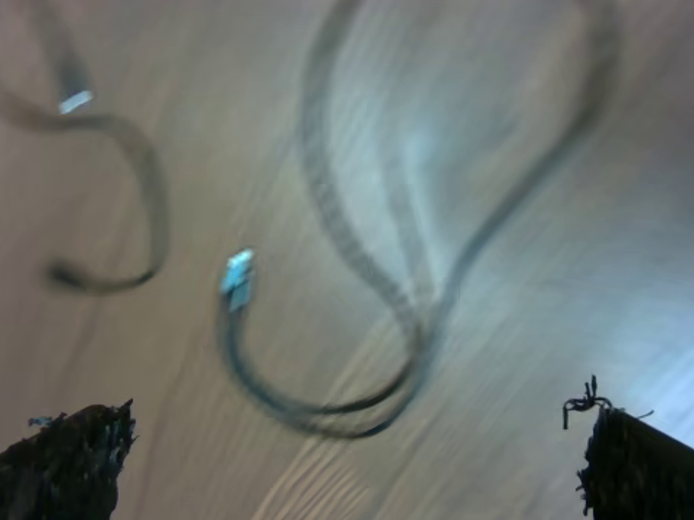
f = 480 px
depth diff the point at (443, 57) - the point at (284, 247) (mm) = -63
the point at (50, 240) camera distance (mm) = 398
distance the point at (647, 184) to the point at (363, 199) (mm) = 169
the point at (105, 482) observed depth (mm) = 89
